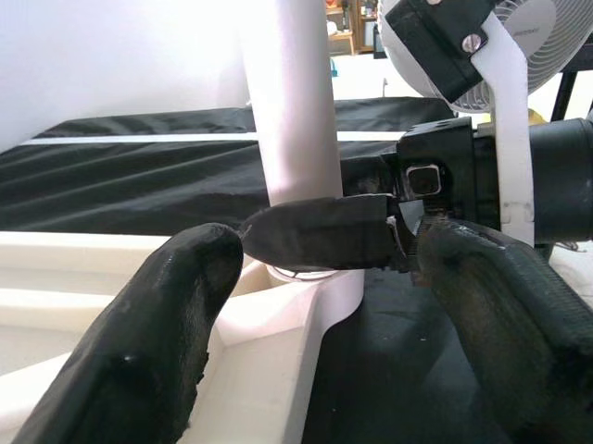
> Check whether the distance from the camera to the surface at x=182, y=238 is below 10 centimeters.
Yes
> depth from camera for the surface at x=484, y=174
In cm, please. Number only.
12.4
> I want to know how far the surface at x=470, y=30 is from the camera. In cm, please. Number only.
10.4
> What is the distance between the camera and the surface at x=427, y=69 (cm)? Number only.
11.4
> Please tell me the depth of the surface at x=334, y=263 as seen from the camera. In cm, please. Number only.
12.9
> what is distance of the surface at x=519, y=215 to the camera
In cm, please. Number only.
11.8
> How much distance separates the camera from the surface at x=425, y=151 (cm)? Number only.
13.4
